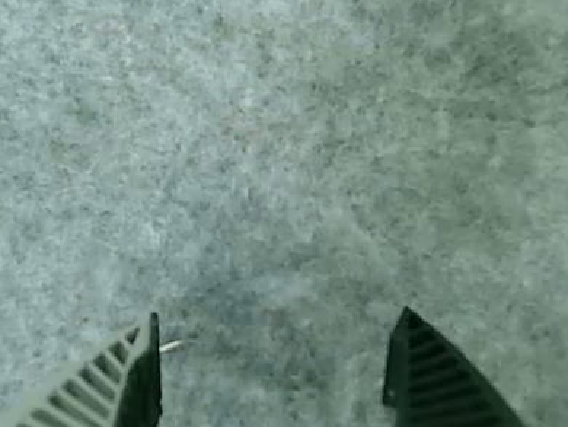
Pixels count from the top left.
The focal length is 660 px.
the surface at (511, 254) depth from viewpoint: 13.5 cm.
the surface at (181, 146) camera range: 12.5 cm.
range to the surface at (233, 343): 12.7 cm.
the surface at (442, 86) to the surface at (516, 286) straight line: 4.2 cm.
